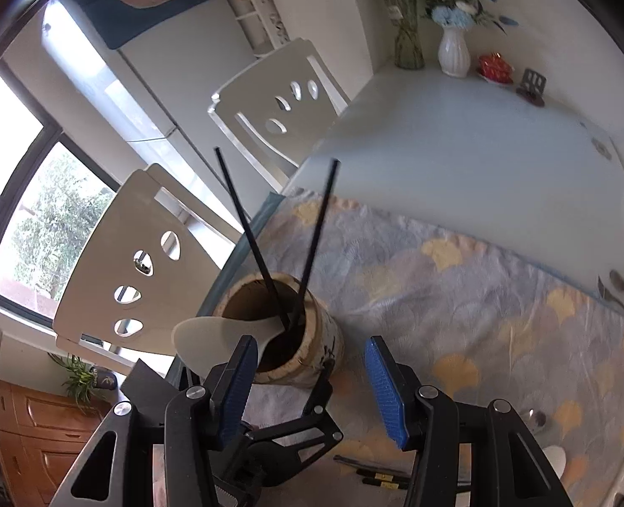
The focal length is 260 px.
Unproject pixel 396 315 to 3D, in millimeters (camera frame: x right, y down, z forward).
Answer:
(97, 70, 280)

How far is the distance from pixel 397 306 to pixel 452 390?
4.66 inches

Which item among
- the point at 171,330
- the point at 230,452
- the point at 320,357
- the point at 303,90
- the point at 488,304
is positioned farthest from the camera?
the point at 303,90

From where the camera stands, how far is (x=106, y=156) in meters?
0.947

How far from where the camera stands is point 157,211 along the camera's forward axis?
38.6cm

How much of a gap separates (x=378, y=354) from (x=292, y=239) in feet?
0.924

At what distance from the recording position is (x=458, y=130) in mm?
406

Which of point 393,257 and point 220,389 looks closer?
point 220,389

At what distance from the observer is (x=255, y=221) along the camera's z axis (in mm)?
401

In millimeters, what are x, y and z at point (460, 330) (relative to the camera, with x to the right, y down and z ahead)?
(169, 83, 249)

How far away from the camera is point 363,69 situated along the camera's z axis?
59.3 centimetres

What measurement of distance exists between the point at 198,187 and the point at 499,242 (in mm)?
1037

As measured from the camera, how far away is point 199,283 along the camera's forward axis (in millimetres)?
472

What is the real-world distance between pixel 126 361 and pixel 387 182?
1.844 feet

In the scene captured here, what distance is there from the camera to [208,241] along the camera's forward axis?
493 millimetres

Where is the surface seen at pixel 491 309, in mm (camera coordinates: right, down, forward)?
(212, 61, 246)

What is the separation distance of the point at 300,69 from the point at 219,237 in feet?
1.475

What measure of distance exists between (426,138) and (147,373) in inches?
20.39

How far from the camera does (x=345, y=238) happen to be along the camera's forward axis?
34.6 cm

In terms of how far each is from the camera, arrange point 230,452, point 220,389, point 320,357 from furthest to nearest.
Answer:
1. point 320,357
2. point 230,452
3. point 220,389

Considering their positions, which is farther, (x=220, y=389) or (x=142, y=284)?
(x=142, y=284)

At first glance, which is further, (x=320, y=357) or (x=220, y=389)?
(x=320, y=357)

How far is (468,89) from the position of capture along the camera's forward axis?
0.475m
